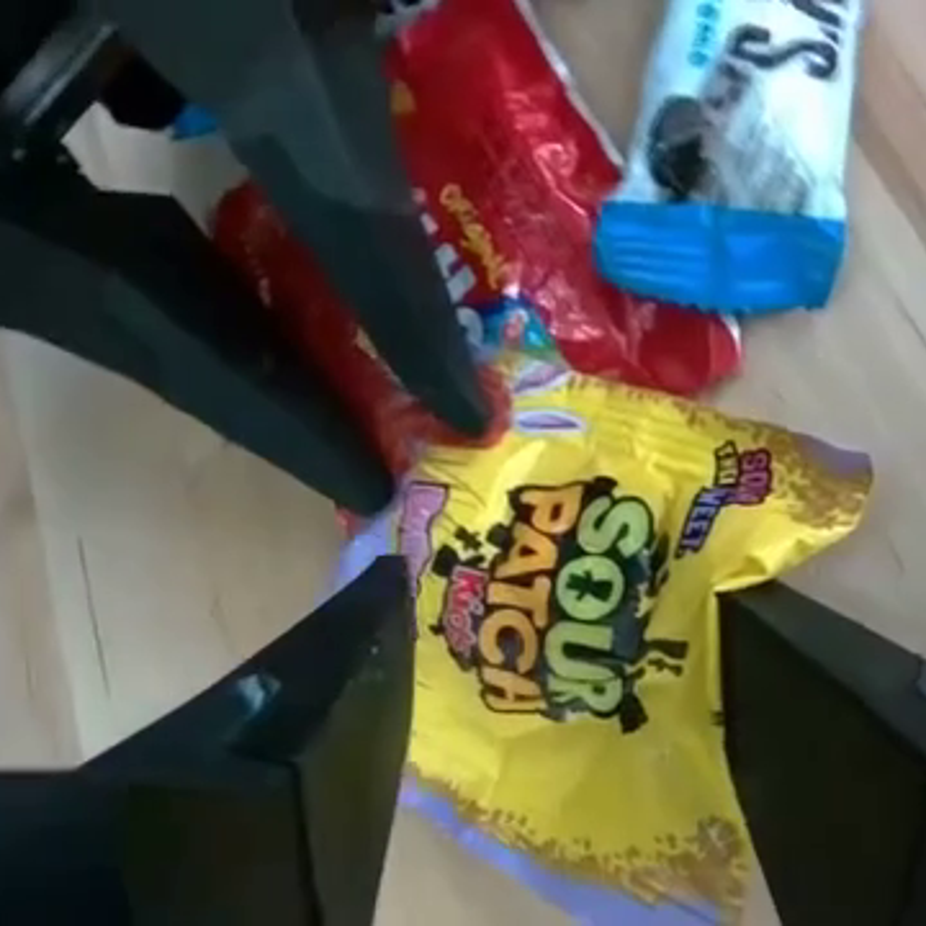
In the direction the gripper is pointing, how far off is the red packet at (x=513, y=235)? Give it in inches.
1.5 in
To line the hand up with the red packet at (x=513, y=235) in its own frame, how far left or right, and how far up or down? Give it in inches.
0.3 in to the left, 1.7 in up
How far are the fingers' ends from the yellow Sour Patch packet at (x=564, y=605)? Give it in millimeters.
5 mm
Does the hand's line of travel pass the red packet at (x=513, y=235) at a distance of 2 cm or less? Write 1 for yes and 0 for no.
0
